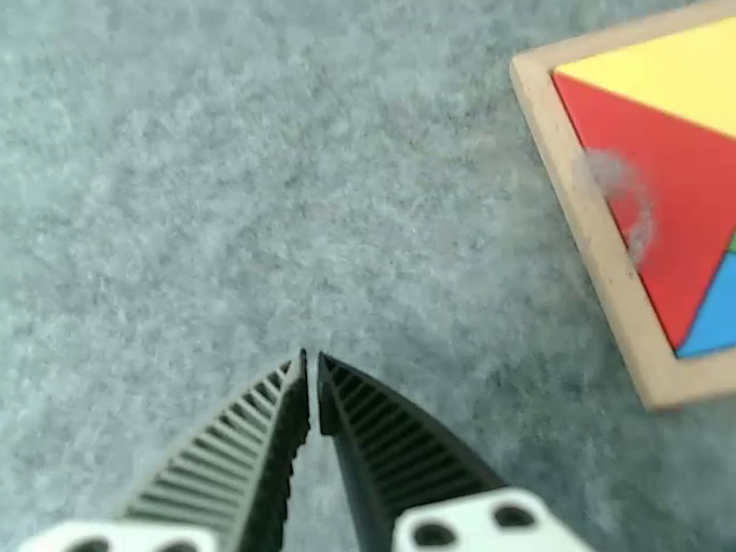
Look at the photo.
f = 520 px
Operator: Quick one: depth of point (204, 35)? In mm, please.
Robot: 223 millimetres
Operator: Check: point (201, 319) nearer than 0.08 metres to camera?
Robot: No
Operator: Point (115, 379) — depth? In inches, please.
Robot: 6.9 inches
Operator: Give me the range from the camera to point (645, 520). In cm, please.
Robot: 13.8 centimetres
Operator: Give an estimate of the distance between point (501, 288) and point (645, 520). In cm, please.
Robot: 7.3 centimetres
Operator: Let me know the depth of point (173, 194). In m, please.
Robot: 0.198 metres
